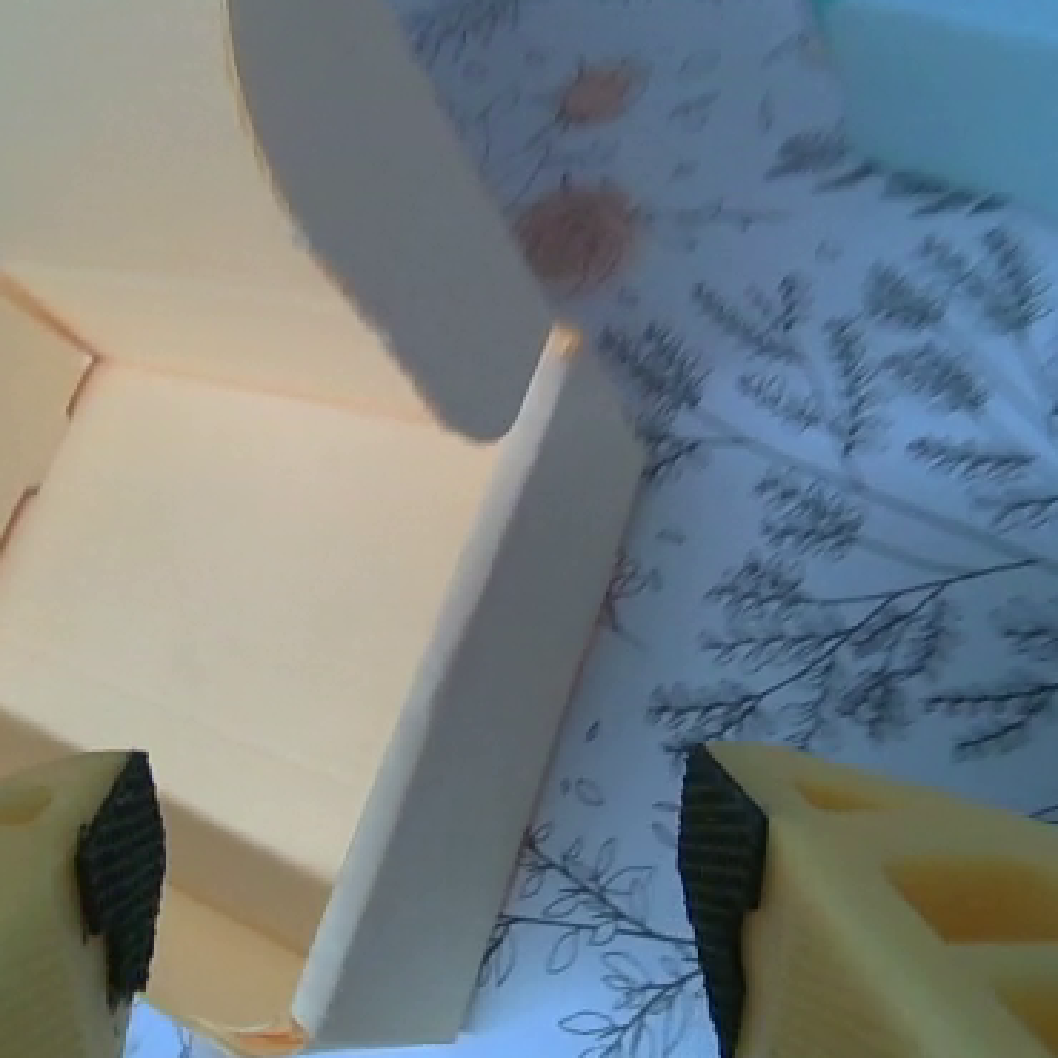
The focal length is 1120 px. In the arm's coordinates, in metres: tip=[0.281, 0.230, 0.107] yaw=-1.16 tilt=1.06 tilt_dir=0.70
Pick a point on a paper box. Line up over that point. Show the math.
Paper box: pixel (244, 490)
Spot straight below the gripper: (706, 910)
Error right in the image ≈ -0.086 m
Error up in the image ≈ 0.086 m
Image right, in the arm's axes = (cos(yaw), sin(yaw)) = (cos(-1.16), sin(-1.16)) = (0.399, -0.917)
Image up, in the arm's axes = (-sin(yaw), cos(yaw)) = (0.917, 0.399)
Move = error right × image right + error up × image up = -0.086 × (0.399, -0.917) + 0.086 × (0.917, 0.399) = (0.045, 0.113) m
Goal = tip + move = (0.281, 0.230) + (0.045, 0.113) = (0.326, 0.343) m
Length of the move = √(0.045² + 0.113²) = 0.122 m
Lined up before moving (within 0.02 m)? 0.122 ≥ 0.02, so no
